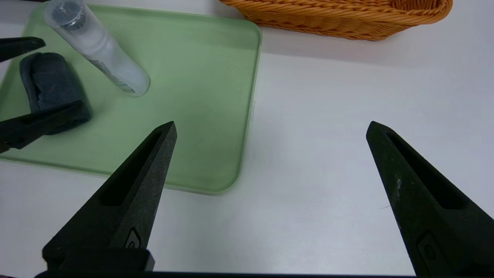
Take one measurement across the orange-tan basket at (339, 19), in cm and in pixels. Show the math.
Actual span ≈ 24.7 cm
Edge pixels: (250, 20), (440, 20)
Span in pixels = 440 - 250 = 190 px
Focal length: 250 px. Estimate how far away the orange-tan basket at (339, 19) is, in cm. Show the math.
Distance from the camera = focal length · actual span / span in pixels = 250 · 24.7 / 190 = 32.5 cm
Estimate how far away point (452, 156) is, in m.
0.335
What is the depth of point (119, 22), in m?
0.408
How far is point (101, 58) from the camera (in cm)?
28.1
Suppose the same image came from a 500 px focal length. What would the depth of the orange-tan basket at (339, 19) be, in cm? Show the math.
Distance from the camera = focal length · actual span / span in pixels = 500 · 24.7 / 190 = 65.0 cm
